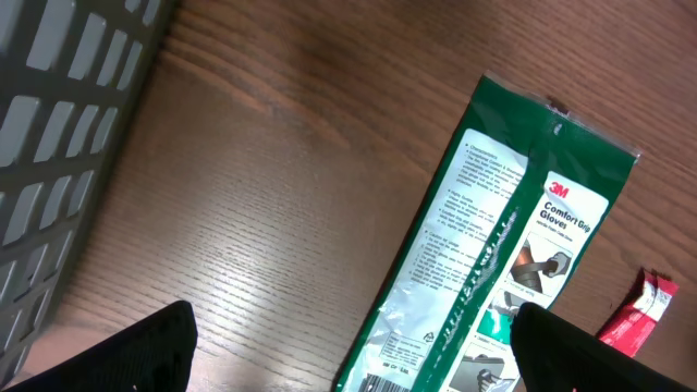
In order to align with the packet seen at (530,175), should the arm translate left or right?
Answer:
Right, no doubt.
How far ahead of the fingertips is the packet seen at (530,175), measured along the gripper's pointing direction? In meters, please.
Answer:
The packet seen at (530,175): 0.165 metres.
